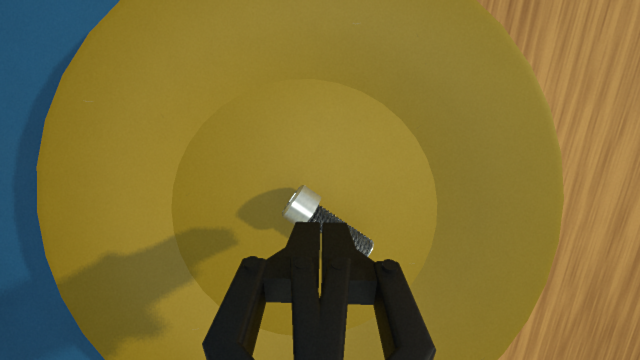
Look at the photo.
I want to know how far the spot at pixel column 604, row 241 is from the camera. 145 millimetres
Give the 3D distance separating the bolt seen at column 308, row 209 and the plate seen at column 272, row 115. 51 millimetres
Which object lies further away from the lens, the spot at pixel column 576, row 159 or the bolt seen at column 308, row 209? the spot at pixel column 576, row 159
how far away is the plate seen at column 272, row 115 from the camera in this shot 128 millimetres
Depth to the spot at pixel column 297, row 88, please. 127 millimetres
